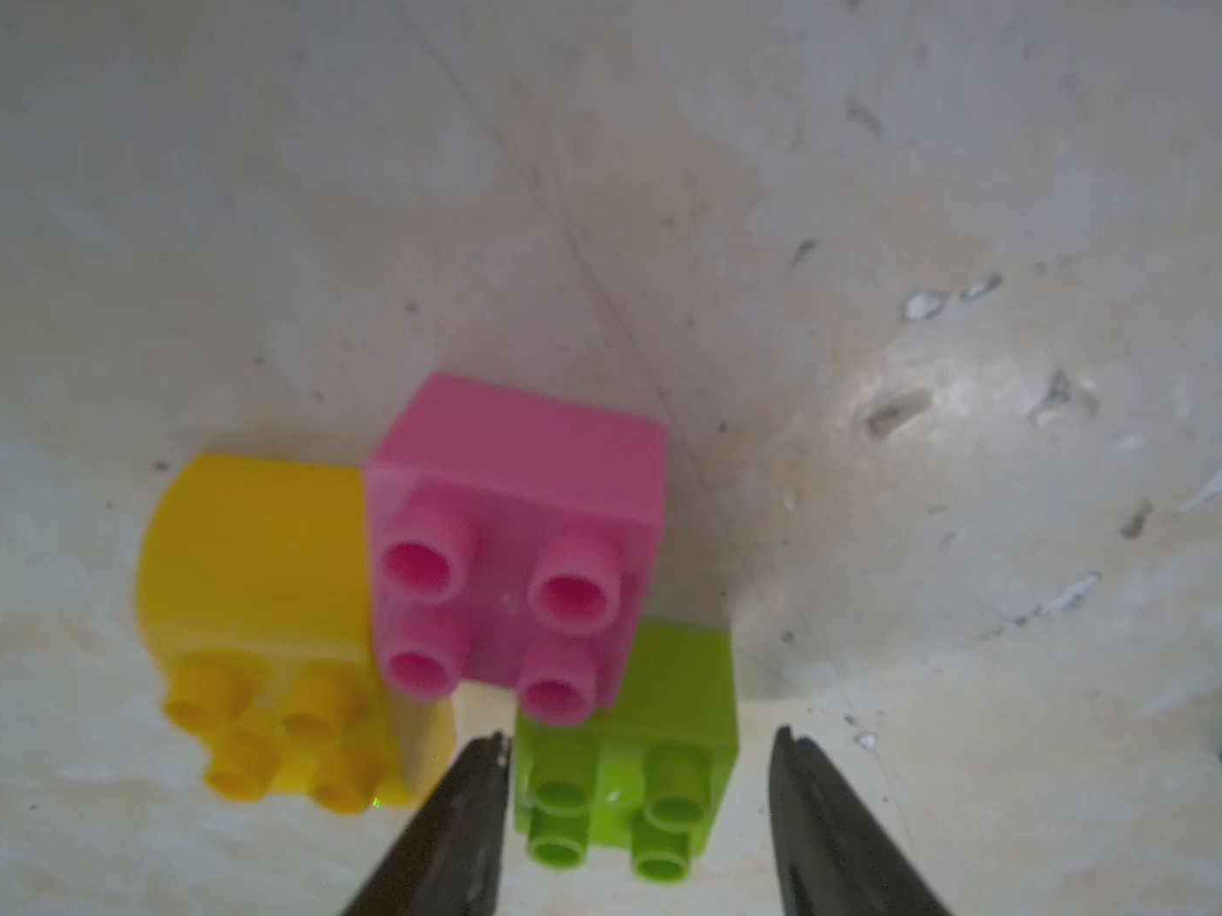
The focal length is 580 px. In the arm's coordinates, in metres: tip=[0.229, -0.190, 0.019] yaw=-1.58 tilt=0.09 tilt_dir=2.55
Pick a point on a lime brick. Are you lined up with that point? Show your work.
Lime brick: pixel (629, 740)
Spot straight below the gripper: (626, 757)
Offset right in the image ≈ 0.001 m
Offset up in the image ≈ 0.018 m
Image right, in the arm's axes = (cos(yaw), sin(yaw)) = (cos(-1.58), sin(-1.58)) = (-0.009, -1.000)
Image up, in the arm's axes = (-sin(yaw), cos(yaw)) = (1.000, -0.009)
Move = offset right × image right + offset up × image up = 0.001 × (-0.009, -1.000) + 0.018 × (1.000, -0.009) = (0.018, -0.001) m
Goal = tip + move = (0.229, -0.190) + (0.018, -0.001) = (0.247, -0.191) m
Length of the move = √(0.018² + (-0.001)²) = 0.018 m
Lined up (within 0.02 m)? 0.018 < 0.02, so yes
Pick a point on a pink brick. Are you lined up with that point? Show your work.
Pink brick: pixel (510, 524)
Spot straight below the gripper: (626, 757)
Offset right in the image ≈ -0.011 m
Offset up in the image ≈ 0.052 m
Image right, in the arm's axes = (cos(yaw), sin(yaw)) = (cos(-1.58), sin(-1.58)) = (-0.009, -1.000)
Image up, in the arm's axes = (-sin(yaw), cos(yaw)) = (1.000, -0.009)
Move = offset right × image right + offset up × image up = -0.011 × (-0.009, -1.000) + 0.052 × (1.000, -0.009) = (0.052, 0.011) m
Goal = tip + move = (0.229, -0.190) + (0.052, 0.011) = (0.281, -0.179) m
Length of the move = √(0.052² + 0.011²) = 0.053 m
Lined up (within 0.02 m)? 0.053 ≥ 0.02, so no
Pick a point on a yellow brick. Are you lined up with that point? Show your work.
Yellow brick: pixel (260, 587)
Spot straight below the gripper: (626, 757)
Offset right in the image ≈ -0.047 m
Offset up in the image ≈ 0.038 m
Image right, in the arm's axes = (cos(yaw), sin(yaw)) = (cos(-1.58), sin(-1.58)) = (-0.009, -1.000)
Image up, in the arm's axes = (-sin(yaw), cos(yaw)) = (1.000, -0.009)
Move = offset right × image right + offset up × image up = -0.047 × (-0.009, -1.000) + 0.038 × (1.000, -0.009) = (0.038, 0.047) m
Goal = tip + move = (0.229, -0.190) + (0.038, 0.047) = (0.267, -0.143) m
Length of the move = √(0.038² + 0.047²) = 0.060 m
Lined up (within 0.02 m)? 0.060 ≥ 0.02, so no
